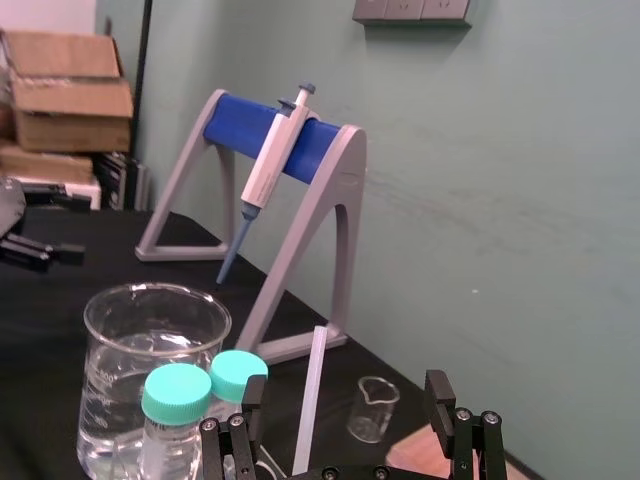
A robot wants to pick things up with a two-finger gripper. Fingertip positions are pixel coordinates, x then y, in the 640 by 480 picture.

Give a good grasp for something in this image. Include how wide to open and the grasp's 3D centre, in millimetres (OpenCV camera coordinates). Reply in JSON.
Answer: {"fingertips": [[341, 400], [399, 427]], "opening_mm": 60, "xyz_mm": [45, 163, 382]}

